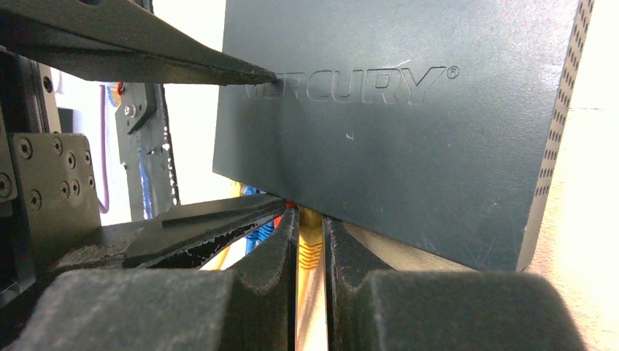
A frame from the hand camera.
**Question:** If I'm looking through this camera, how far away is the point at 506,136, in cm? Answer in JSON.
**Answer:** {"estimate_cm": 8.1}

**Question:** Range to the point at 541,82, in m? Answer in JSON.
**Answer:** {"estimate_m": 0.076}

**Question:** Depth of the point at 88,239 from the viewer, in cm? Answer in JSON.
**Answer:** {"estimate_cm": 11.7}

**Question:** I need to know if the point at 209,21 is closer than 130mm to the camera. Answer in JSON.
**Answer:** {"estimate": false}

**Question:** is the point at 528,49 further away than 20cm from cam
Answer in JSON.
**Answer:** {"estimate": false}

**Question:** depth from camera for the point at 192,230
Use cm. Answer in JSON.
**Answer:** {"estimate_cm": 11.2}

